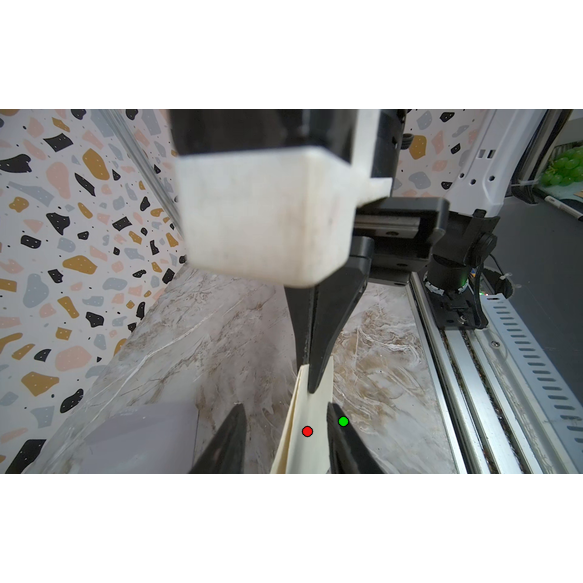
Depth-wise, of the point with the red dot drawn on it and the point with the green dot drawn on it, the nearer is the point with the green dot drawn on it.
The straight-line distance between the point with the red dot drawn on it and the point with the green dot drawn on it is 0.055 metres.
